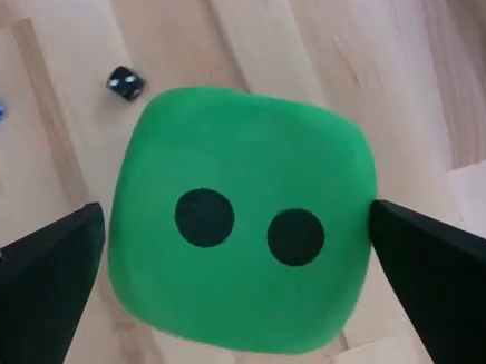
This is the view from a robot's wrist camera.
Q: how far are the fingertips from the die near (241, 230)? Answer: Around 0.009 m, I'd say.
